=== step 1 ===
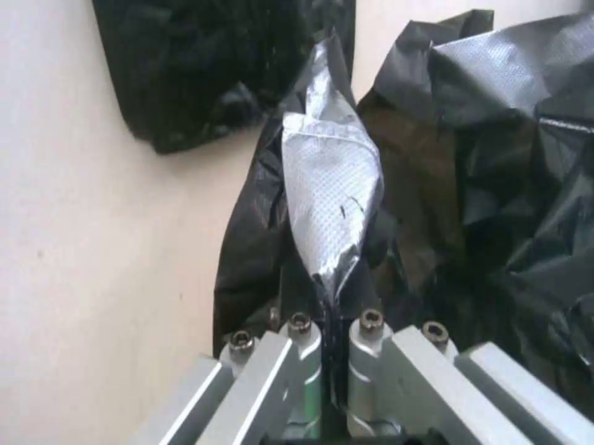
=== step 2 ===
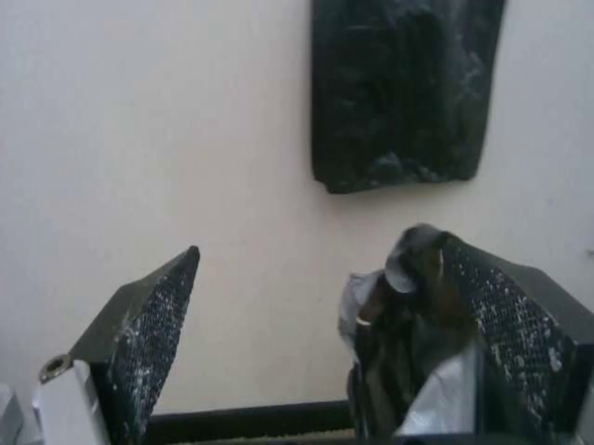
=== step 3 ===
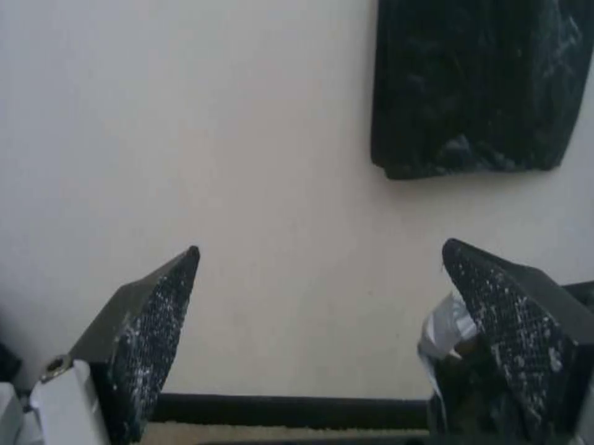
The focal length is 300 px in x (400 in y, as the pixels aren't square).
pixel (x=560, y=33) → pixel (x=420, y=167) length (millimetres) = 208
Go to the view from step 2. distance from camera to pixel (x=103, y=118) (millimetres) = 442
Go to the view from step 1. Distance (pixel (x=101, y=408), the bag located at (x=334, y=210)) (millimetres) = 475
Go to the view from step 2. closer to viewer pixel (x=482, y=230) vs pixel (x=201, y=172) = pixel (x=201, y=172)
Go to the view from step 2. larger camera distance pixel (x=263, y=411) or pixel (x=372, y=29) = pixel (x=263, y=411)
